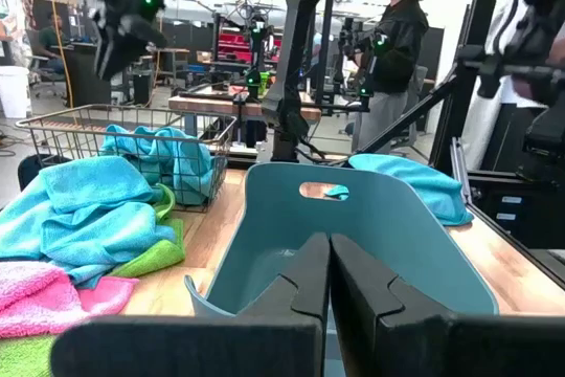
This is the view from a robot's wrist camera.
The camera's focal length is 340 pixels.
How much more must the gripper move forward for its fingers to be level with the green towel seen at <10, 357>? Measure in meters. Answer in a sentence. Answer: For the fingertips to be even with the green towel seen at <10, 357>, the arm must advance 0.080 m.
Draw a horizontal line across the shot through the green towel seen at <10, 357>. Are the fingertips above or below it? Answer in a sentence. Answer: The fingertips appear above the green towel seen at <10, 357> in the shot.
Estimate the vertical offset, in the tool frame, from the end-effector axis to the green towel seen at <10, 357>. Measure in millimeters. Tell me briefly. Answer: Go 131 mm down.
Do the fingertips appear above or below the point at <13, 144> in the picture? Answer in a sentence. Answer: The fingertips appear below the point at <13, 144> in the picture.
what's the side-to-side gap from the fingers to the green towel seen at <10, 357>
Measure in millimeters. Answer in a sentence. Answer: The side offset from the fingertips to the green towel seen at <10, 357> works out to 209 mm left.
